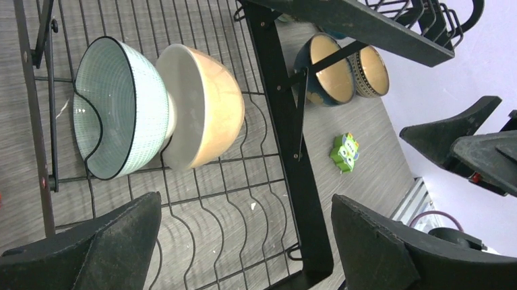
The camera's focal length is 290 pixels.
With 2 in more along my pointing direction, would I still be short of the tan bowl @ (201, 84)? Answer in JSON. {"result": true}
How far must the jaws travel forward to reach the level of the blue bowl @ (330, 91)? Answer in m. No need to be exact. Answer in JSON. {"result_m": 0.30}
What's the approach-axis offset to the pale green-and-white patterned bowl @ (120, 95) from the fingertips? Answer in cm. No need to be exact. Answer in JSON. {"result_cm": 13}
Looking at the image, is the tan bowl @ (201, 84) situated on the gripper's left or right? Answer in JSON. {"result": "left"}
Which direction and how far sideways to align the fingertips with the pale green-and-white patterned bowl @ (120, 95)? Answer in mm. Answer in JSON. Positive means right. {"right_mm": -112}
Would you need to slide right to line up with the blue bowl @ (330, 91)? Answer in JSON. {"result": true}
